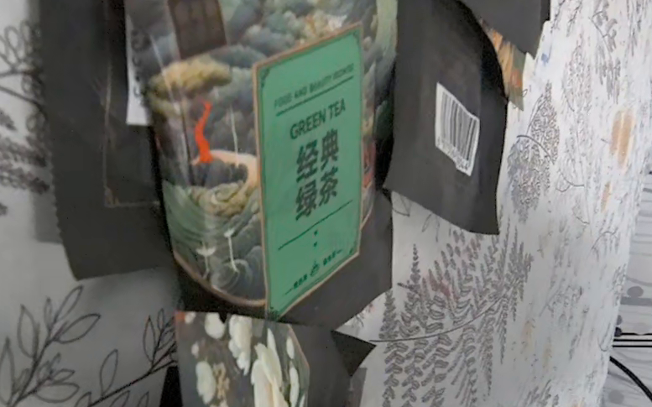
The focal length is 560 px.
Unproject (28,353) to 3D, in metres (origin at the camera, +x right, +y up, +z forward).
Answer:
(-0.044, -0.021, 0.075)

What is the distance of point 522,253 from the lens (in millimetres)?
297

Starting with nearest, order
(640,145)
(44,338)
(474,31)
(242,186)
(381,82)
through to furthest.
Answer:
(44,338) → (242,186) → (381,82) → (474,31) → (640,145)

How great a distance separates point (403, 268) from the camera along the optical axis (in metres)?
0.18

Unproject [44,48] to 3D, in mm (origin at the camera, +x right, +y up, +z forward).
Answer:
(-39, 20, 76)

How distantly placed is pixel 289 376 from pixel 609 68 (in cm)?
35.6

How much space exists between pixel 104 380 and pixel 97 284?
16mm

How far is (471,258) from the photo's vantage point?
0.24m

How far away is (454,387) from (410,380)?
46 millimetres

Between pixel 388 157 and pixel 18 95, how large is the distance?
97 millimetres

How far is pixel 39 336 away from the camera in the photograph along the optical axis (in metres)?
0.08

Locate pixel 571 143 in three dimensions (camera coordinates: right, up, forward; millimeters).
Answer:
(128, 26, 354)

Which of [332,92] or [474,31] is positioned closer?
[332,92]

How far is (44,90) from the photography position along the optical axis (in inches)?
3.03

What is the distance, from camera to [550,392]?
1.293 feet

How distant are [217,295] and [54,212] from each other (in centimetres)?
3.2

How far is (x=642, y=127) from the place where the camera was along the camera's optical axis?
54.1 cm

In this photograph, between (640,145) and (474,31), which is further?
(640,145)

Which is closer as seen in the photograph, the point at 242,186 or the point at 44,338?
the point at 44,338

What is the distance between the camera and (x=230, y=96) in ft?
0.32

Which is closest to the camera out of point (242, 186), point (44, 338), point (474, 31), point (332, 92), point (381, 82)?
point (44, 338)

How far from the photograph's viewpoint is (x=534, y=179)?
299mm

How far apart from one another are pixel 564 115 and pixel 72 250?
0.30 metres
